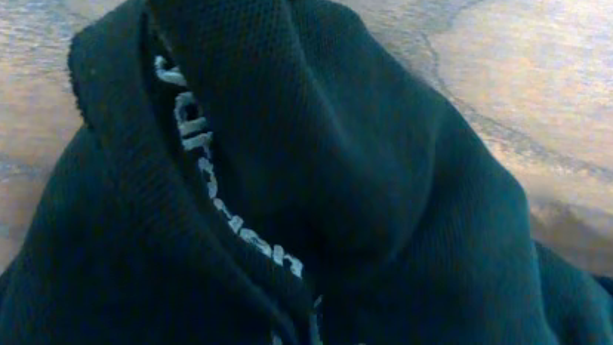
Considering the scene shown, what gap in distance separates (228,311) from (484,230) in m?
0.051

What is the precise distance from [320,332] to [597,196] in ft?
0.355

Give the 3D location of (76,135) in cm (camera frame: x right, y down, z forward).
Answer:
(-4.7, -0.8, 9.6)

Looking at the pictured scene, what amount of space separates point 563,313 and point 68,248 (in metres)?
0.099

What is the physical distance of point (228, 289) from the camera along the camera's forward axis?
0.083 meters

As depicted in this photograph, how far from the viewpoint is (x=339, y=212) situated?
8.3cm

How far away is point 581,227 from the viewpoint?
0.457ft

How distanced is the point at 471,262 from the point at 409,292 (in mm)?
13

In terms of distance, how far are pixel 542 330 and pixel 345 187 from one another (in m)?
0.049

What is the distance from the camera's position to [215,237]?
0.081m

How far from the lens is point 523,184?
0.442 ft

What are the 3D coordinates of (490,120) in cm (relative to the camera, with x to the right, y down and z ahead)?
(5.1, -1.5, 13.4)

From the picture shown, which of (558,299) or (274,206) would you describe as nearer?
(274,206)

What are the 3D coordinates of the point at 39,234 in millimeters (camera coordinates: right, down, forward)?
(-48, 11, 86)

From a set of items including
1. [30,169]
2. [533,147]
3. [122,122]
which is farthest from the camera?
[533,147]

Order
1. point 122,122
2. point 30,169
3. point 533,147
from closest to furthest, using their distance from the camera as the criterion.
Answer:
point 122,122 < point 30,169 < point 533,147

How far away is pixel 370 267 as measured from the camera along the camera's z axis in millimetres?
89

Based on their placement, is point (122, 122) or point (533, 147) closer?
point (122, 122)

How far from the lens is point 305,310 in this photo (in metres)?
0.084

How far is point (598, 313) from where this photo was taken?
0.104m

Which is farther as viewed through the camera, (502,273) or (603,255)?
(603,255)

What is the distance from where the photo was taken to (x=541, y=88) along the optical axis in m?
0.141

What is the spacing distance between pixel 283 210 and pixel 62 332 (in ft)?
0.144
